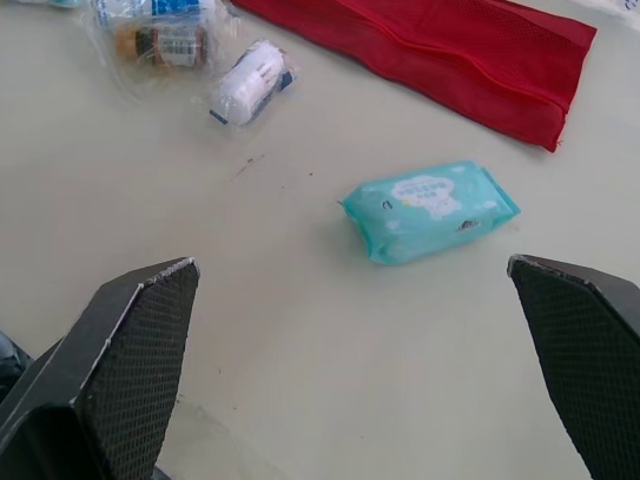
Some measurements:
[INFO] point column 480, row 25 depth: 42.9 centimeters
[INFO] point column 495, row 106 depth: 36.2 centimeters
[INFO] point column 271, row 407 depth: 20.2 centimeters
